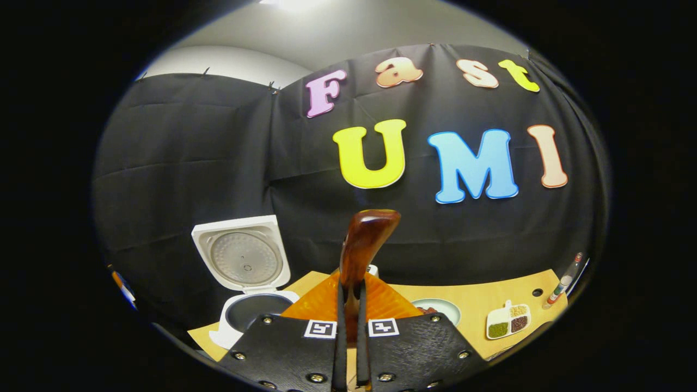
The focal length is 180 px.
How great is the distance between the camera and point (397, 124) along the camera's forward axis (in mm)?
673

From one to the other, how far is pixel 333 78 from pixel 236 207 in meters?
1.057

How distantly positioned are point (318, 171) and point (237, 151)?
0.580 meters

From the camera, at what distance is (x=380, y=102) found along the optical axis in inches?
27.75

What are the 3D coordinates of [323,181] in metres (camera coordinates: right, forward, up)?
(-0.133, 0.864, 0.099)

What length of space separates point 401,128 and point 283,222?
0.869 m

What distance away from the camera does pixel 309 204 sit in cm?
90.9

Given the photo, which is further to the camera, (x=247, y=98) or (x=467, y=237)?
(x=247, y=98)

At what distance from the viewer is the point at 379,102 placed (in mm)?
706

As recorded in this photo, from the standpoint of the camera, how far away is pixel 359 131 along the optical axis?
0.744m

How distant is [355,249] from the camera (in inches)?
3.77

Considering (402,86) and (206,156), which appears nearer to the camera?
(402,86)

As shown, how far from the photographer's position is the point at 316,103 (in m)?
0.857

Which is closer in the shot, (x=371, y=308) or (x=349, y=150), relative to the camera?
(x=371, y=308)

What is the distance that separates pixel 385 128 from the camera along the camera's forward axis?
0.699 m

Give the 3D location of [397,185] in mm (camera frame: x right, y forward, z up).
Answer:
(198, 705, 61)

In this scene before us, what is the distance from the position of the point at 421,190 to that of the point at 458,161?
20.2 centimetres
